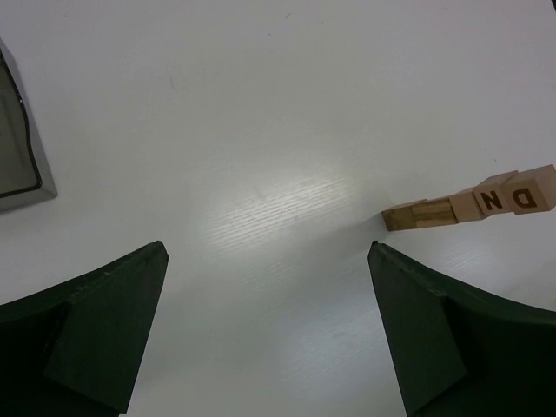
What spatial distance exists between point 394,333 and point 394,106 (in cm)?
44.5

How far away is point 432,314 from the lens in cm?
9.0

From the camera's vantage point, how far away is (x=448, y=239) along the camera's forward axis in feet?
1.63

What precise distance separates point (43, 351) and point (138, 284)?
1.91 inches

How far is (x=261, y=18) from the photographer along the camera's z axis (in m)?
0.45

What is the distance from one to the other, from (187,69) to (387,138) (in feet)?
0.94

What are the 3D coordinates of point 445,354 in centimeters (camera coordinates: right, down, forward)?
(4.1, 3.6, 8.3)

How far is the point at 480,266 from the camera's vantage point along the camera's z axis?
1.674 feet

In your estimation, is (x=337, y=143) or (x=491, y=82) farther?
(x=491, y=82)

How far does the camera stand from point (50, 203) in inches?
13.36

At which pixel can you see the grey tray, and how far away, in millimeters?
(13, 148), 333 millimeters

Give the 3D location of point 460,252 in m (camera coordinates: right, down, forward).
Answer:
(0.266, 0.065, 0.502)

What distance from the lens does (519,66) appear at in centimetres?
60.7

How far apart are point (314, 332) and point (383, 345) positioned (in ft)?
0.33

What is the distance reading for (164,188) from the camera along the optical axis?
1.238 ft

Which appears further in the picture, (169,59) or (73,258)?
(169,59)

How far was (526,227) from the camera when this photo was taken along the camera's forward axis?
1.819 feet

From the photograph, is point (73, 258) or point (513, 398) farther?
point (73, 258)
